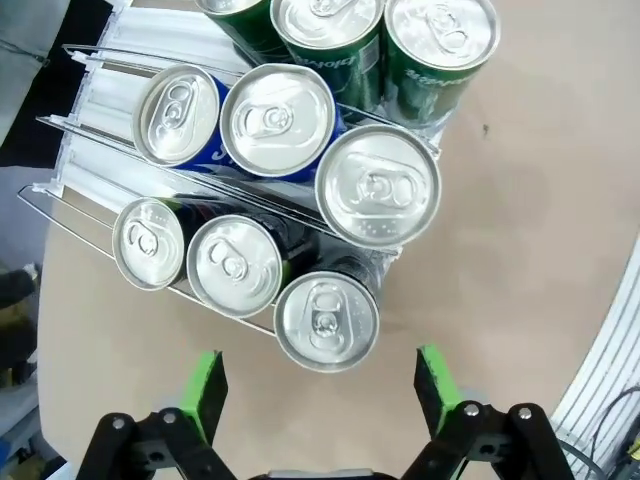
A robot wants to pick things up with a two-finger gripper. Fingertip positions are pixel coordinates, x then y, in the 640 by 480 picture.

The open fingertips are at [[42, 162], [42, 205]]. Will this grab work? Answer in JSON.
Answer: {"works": true}

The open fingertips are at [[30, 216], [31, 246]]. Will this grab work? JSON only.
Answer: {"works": false, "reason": "misses"}

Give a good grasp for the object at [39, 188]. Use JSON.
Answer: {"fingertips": [[36, 178], [36, 202]]}

